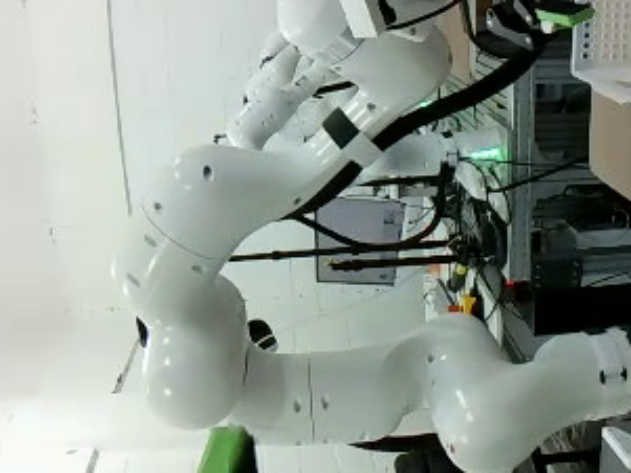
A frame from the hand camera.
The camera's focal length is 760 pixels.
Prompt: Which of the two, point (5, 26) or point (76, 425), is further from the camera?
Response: I'd go with point (5, 26).

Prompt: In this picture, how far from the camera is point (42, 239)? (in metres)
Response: The depth is 4.55m.

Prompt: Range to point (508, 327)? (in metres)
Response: 2.00m or so.

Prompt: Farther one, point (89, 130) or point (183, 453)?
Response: The farther one is point (89, 130).

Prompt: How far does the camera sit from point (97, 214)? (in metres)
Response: Roughly 4.55m from the viewpoint.

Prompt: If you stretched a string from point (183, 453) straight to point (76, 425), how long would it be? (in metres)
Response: It comes to 0.61m.

